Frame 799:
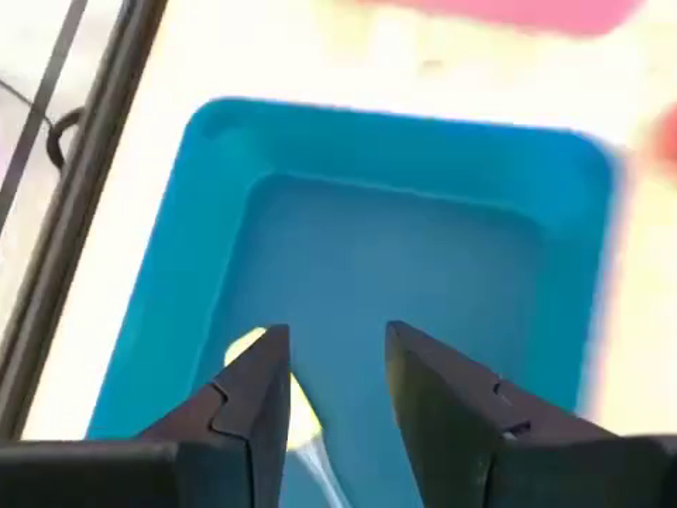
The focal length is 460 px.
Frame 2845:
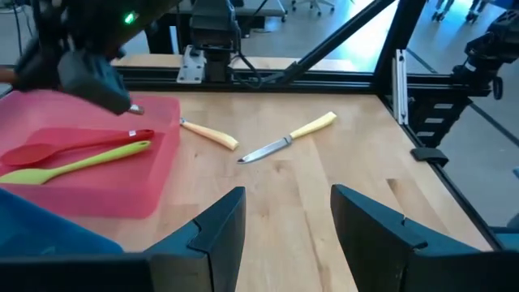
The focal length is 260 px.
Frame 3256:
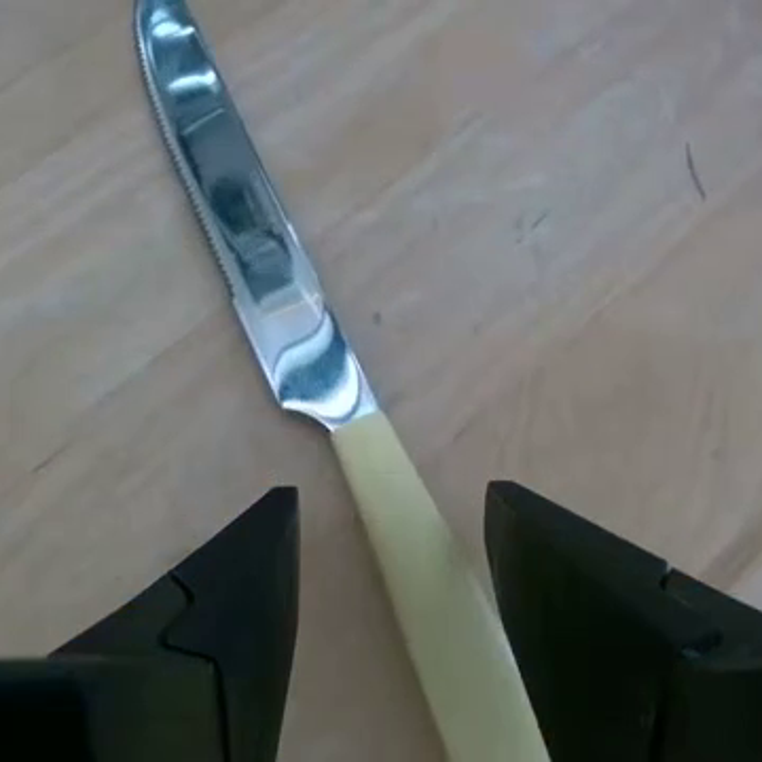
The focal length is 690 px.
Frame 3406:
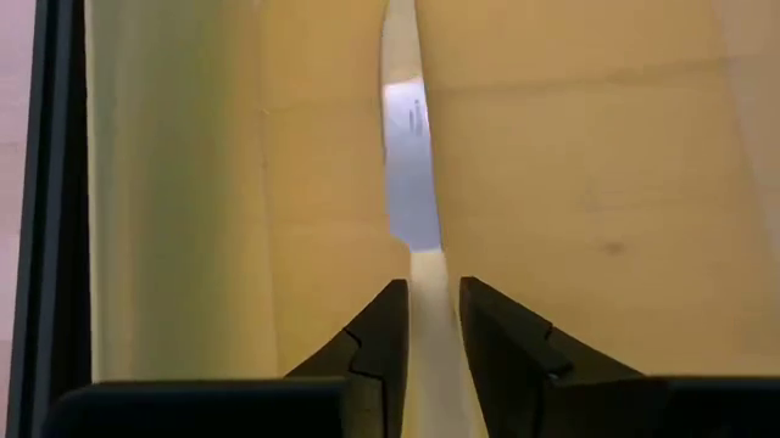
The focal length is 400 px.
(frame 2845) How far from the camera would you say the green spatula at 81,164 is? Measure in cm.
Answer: 37.1 cm.
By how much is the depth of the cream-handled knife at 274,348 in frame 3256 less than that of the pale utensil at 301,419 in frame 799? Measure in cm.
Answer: 10.5 cm.
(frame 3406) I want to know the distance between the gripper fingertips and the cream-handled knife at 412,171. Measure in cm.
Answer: 3.9 cm.
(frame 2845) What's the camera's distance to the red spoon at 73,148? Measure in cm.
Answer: 39.5 cm.
